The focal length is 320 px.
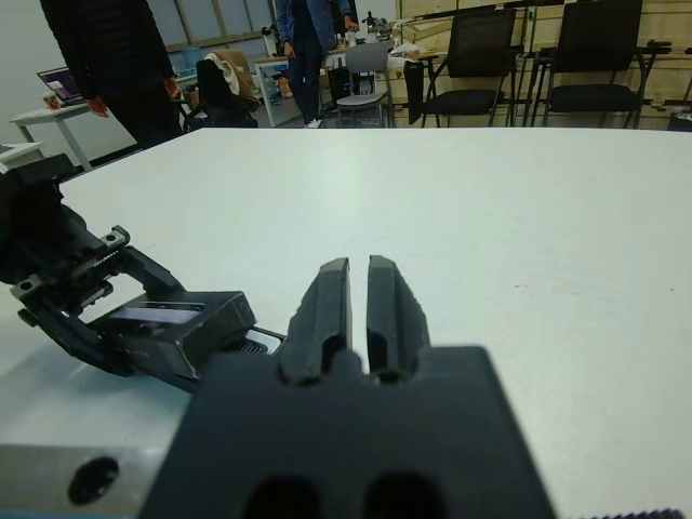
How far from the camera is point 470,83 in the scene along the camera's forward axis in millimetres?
2380

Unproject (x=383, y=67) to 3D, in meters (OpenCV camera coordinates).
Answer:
(0.211, -1.683, 2.563)

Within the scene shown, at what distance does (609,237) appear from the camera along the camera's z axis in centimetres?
27.7

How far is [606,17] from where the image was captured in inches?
70.35

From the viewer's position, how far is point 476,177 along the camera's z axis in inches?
16.03

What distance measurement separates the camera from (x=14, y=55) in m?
2.47

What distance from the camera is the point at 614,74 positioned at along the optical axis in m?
1.98

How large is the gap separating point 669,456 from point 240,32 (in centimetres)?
581.6

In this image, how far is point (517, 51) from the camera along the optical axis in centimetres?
211.2

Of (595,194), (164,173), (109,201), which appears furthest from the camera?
(164,173)

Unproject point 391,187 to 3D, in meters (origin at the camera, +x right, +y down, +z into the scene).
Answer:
(0.046, -0.118, 0.421)

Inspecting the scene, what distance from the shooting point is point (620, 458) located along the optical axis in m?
0.15

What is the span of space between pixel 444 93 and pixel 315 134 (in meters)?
2.08

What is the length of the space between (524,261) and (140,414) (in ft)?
0.99

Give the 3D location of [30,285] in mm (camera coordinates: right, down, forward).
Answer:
(-206, 5, 198)

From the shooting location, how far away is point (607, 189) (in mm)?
340

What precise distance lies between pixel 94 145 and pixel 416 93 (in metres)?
3.12

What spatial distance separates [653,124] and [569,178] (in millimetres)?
2584

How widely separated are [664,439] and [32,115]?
3.43 m

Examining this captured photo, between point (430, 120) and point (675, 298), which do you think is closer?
point (675, 298)

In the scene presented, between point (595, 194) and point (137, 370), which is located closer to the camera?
point (137, 370)

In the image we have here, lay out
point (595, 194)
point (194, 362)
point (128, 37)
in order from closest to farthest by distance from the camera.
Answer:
point (194, 362), point (595, 194), point (128, 37)

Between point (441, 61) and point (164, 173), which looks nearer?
point (164, 173)
